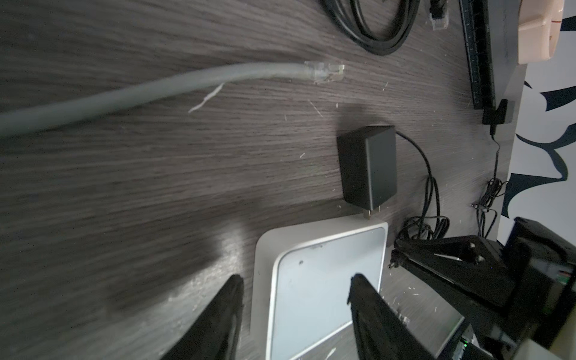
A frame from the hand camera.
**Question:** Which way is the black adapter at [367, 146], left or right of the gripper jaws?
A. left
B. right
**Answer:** B

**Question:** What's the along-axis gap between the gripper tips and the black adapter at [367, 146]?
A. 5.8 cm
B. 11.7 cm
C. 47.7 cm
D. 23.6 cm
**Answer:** A

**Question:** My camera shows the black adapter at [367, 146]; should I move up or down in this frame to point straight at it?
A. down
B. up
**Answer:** B

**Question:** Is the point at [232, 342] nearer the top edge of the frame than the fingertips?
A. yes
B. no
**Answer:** B

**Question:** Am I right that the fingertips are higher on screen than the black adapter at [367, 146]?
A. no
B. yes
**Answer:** A

